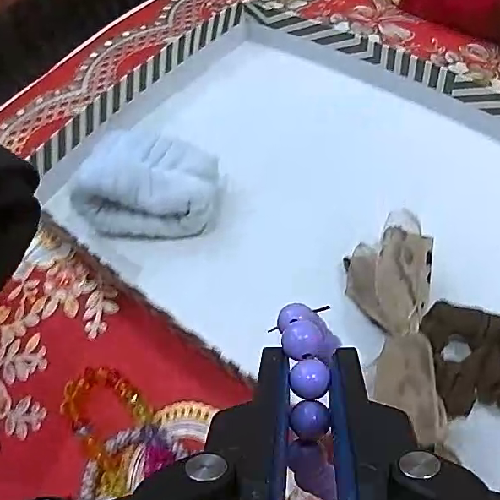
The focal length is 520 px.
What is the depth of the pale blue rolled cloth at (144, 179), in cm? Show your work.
Physical size ≈ 6.5 cm
Edges: (140, 239), (149, 128)
Size in pixels = √((149 − 140)² + (239 − 128)²) = 111 px
Distance from the camera = focal length × physical size ÷ size in pixels = 520 × 6.5 ÷ 111 = 30.5 cm
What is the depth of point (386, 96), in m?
0.355
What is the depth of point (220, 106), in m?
0.360
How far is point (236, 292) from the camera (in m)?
0.270
